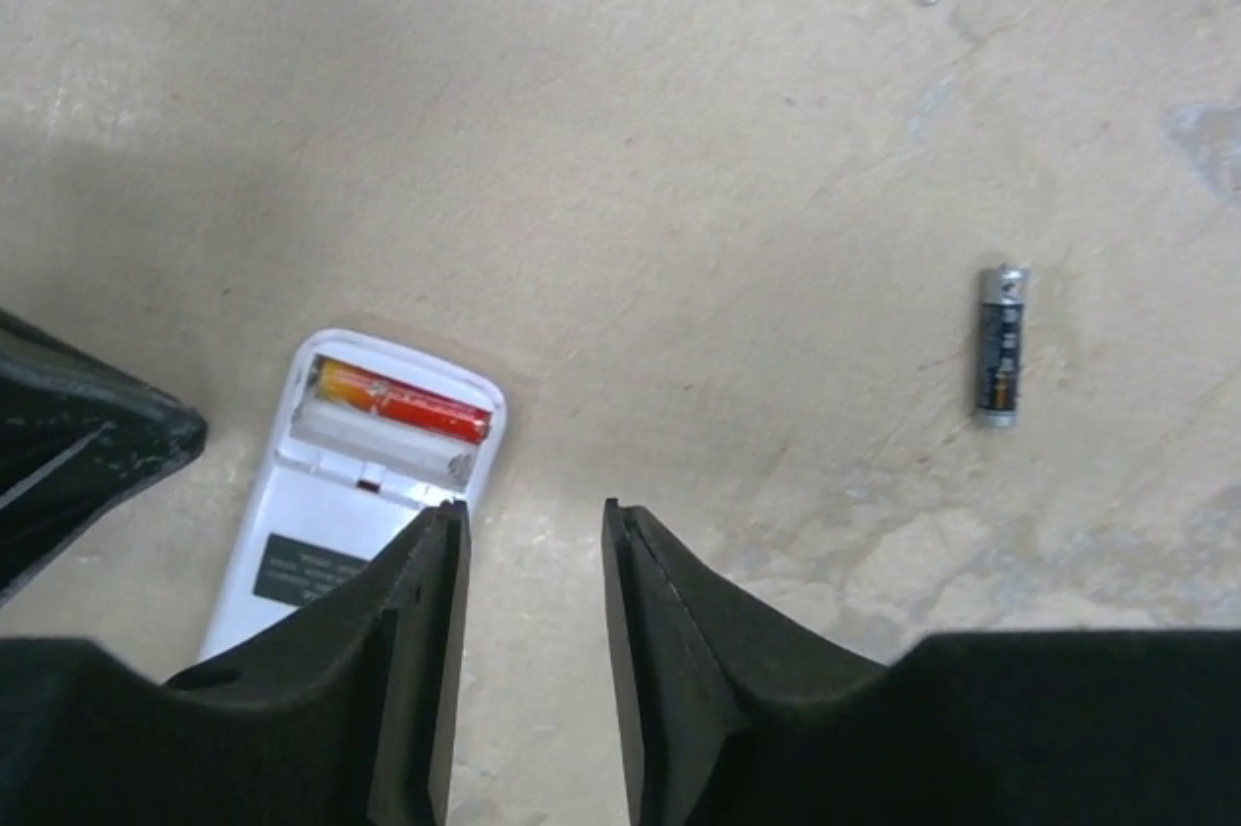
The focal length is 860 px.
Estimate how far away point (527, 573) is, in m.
0.23
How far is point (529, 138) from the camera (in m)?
0.21
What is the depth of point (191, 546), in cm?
22.5
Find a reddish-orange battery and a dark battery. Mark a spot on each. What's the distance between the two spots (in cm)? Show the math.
Reddish-orange battery: pixel (350, 385), depth ≈ 20.7 cm
Dark battery: pixel (1008, 277), depth ≈ 21.9 cm
Gap in the image plane ≈ 16.9 cm
Depth gap = 21.9 − 20.7 = 1.2 cm
Total distance = √(gap in the image plane² + depth gap²) = √(16.9² + 1.2²) = 16.9 cm
